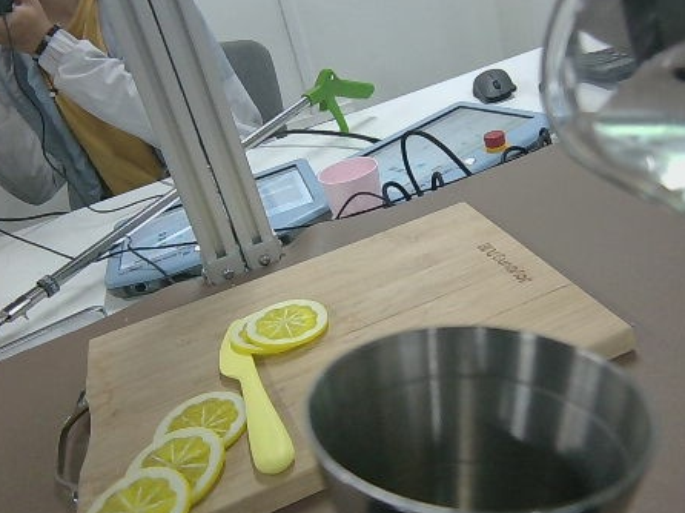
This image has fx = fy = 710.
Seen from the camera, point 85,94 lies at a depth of 113.7 cm.
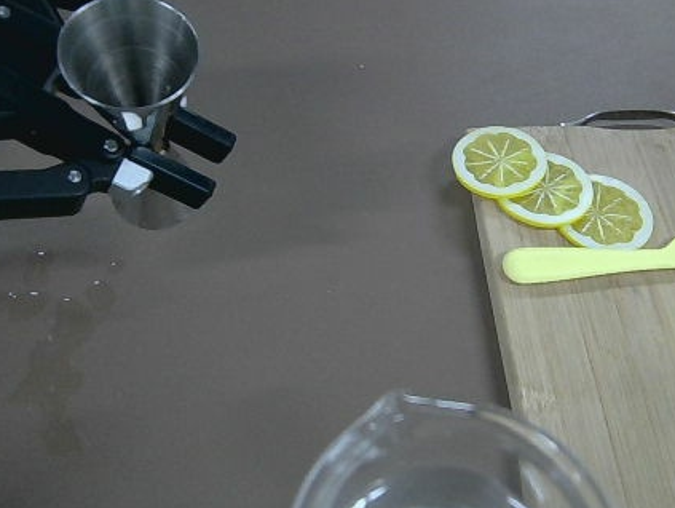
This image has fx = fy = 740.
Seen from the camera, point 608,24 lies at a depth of 55.4 cm.
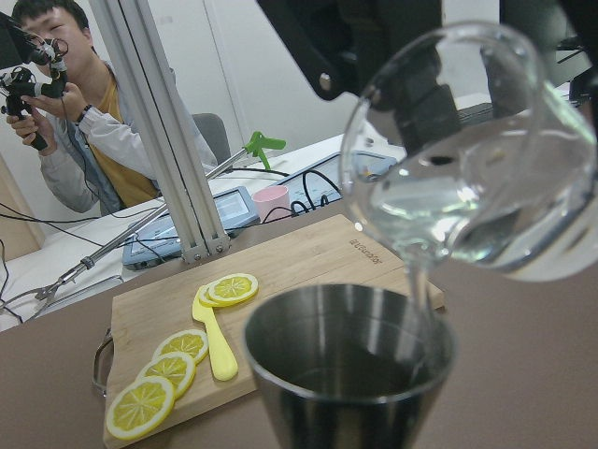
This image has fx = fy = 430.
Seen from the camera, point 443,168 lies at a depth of 10.3 cm.
